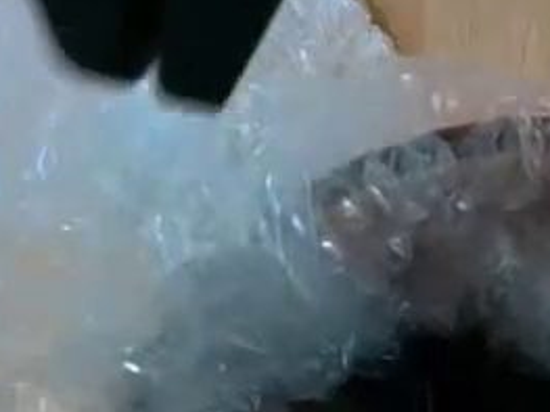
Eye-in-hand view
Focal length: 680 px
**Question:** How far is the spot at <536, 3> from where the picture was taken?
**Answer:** The spot at <536, 3> sits about 15.1 centimeters away.

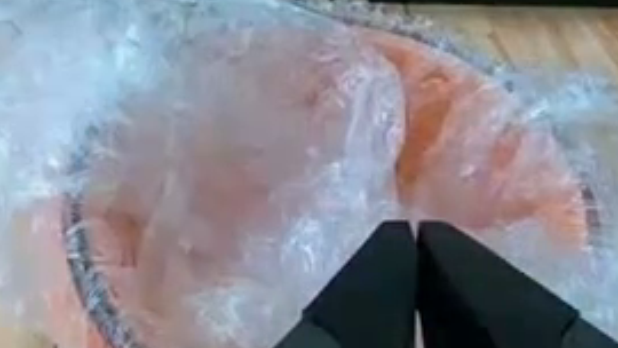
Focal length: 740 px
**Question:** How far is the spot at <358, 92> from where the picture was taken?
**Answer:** The spot at <358, 92> sits about 14.0 centimeters away.

